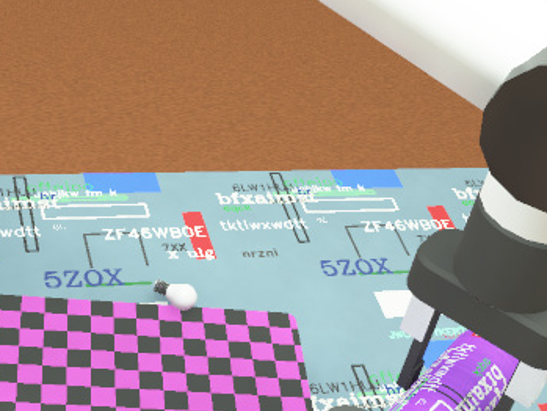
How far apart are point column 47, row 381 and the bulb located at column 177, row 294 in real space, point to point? around 13.6 cm
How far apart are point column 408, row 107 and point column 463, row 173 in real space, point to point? around 161.0 cm
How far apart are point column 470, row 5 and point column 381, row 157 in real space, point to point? around 201.3 cm
